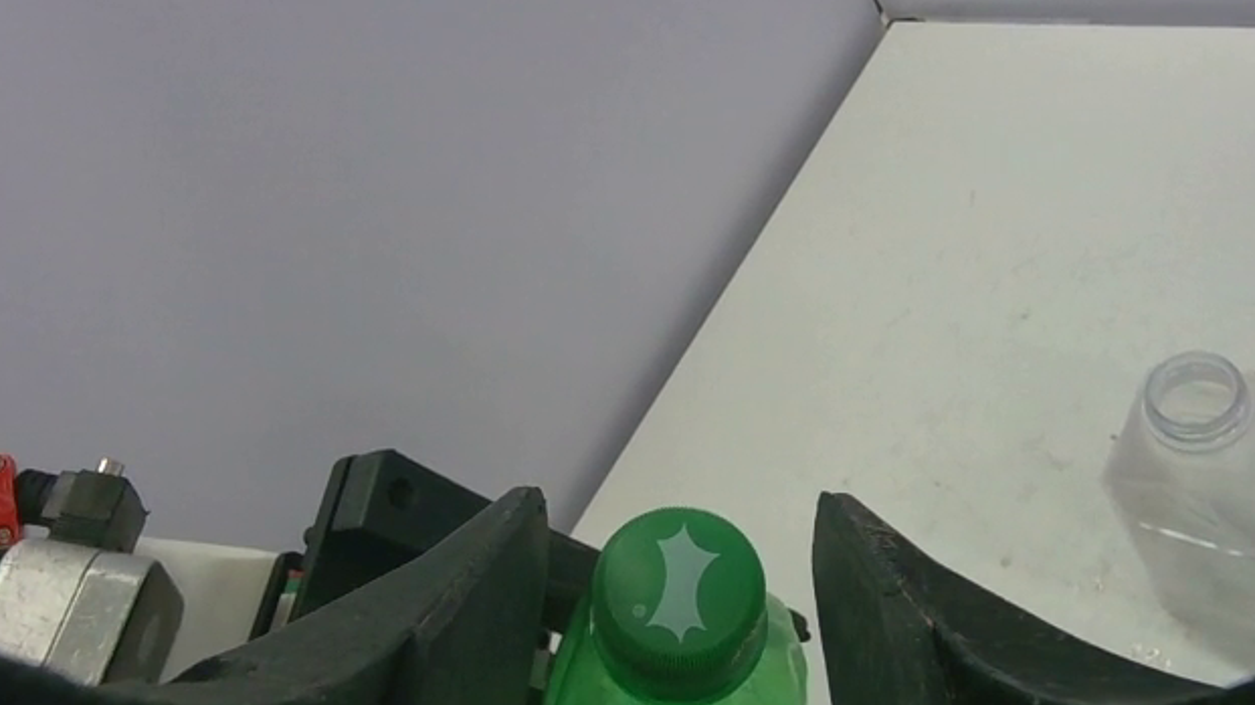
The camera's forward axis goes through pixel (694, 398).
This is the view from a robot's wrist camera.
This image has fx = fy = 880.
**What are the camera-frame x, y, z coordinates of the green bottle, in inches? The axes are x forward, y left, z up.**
(5.6, 0.1, -1.7)

